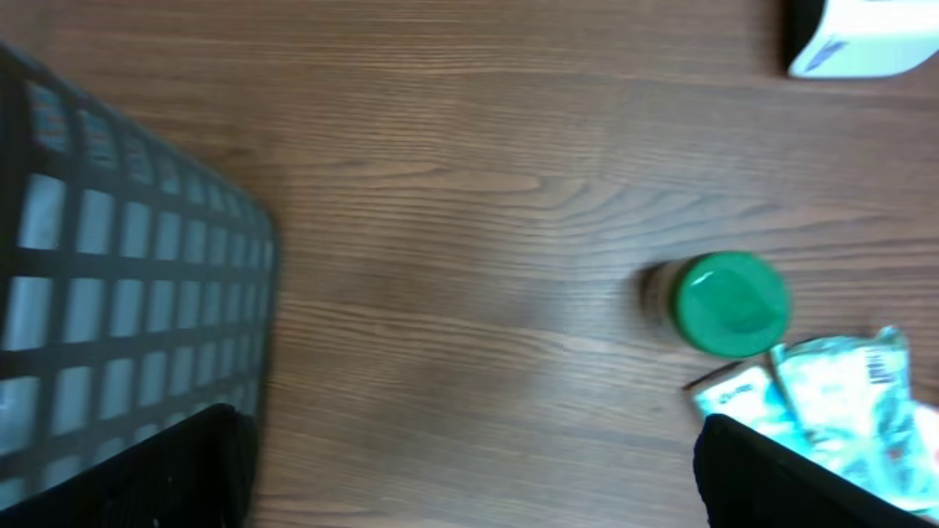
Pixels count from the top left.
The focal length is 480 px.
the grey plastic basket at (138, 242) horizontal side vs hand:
Left.
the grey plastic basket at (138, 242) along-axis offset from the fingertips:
13.0 cm.
